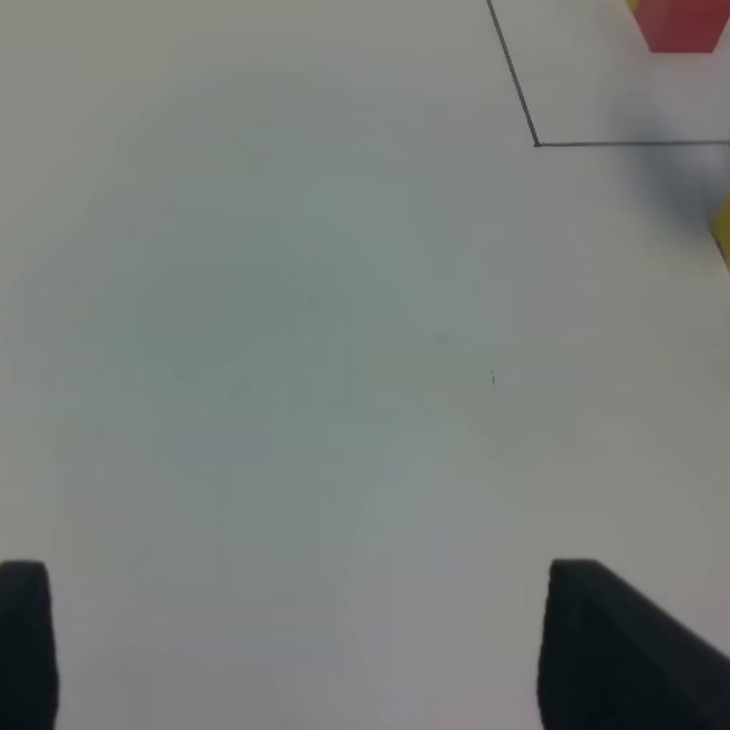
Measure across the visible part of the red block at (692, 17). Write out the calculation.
Actual size ≈ 5.3 cm
Edges: (635, 17), (729, 17)
Size in the image = 729 - 635 = 94 px
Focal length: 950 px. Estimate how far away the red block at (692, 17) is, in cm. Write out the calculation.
Depth = focal length · actual size / size in the image = 950 · 5.3 / 94 = 53.6 cm
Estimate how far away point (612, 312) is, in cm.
44.5
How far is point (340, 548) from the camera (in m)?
0.370
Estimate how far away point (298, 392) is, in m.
0.412
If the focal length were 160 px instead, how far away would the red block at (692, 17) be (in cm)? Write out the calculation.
Depth = focal length · actual size / size in the image = 160 · 5.3 / 94 = 9.0 cm
